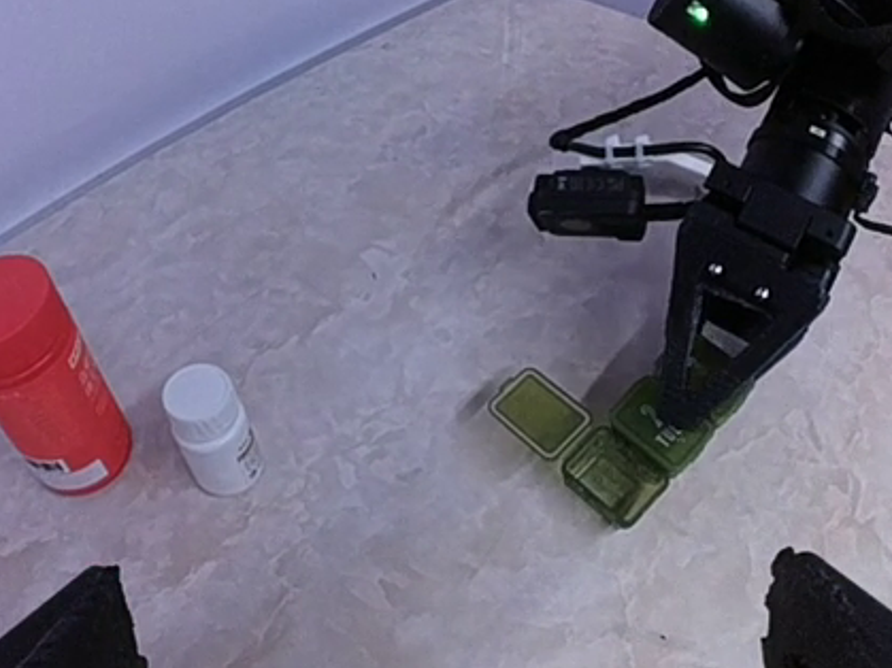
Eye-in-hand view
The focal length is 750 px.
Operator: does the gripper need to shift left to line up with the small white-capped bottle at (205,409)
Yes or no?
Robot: yes
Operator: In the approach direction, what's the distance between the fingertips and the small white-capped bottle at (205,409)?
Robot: about 16.1 cm
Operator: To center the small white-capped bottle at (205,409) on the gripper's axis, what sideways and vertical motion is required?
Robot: left: 9.3 cm, down: 9.7 cm
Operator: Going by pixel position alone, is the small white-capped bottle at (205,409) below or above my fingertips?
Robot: above
